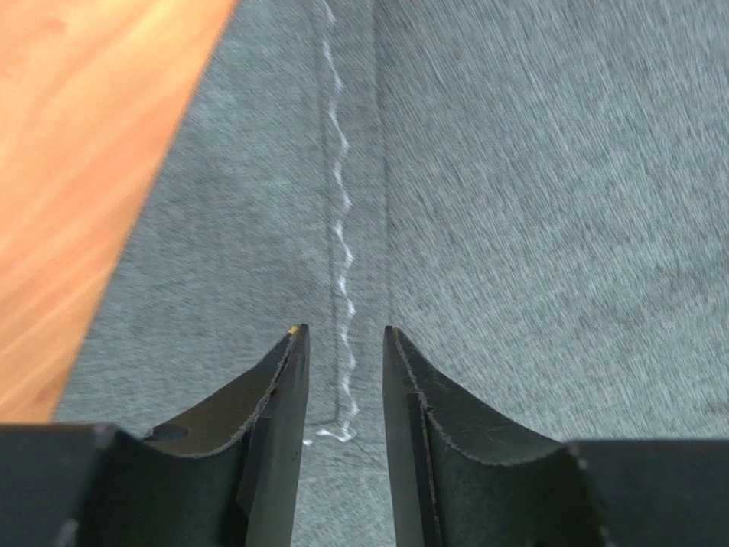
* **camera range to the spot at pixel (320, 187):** 0.208 m.
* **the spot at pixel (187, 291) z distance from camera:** 0.210 m.
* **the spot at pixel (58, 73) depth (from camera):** 0.196 m.
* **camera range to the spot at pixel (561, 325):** 0.222 m.
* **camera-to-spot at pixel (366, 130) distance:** 0.206 m.
